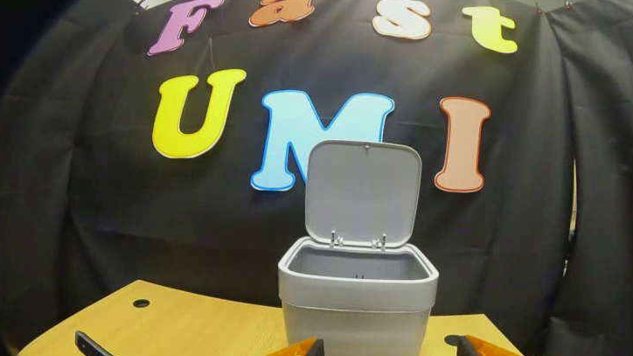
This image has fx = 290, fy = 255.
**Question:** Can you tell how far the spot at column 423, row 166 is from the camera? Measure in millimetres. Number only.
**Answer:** 691

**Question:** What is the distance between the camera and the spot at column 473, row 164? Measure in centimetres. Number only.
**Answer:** 67.5

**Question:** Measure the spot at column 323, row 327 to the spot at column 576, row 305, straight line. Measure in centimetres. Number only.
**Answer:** 70.3

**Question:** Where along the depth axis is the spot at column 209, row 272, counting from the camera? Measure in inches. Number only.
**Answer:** 30.0

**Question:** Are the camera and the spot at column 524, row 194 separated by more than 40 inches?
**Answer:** No

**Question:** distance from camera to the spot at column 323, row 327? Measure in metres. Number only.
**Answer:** 0.280

